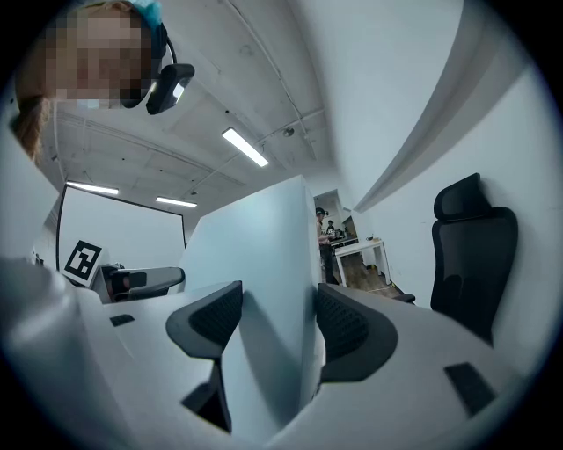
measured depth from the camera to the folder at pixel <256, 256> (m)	0.12
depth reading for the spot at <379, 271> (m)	2.41
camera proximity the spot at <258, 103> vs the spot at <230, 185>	spot at <258, 103>
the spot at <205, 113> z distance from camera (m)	1.65
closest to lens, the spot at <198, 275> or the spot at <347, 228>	spot at <198, 275>
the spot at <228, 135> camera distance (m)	1.68
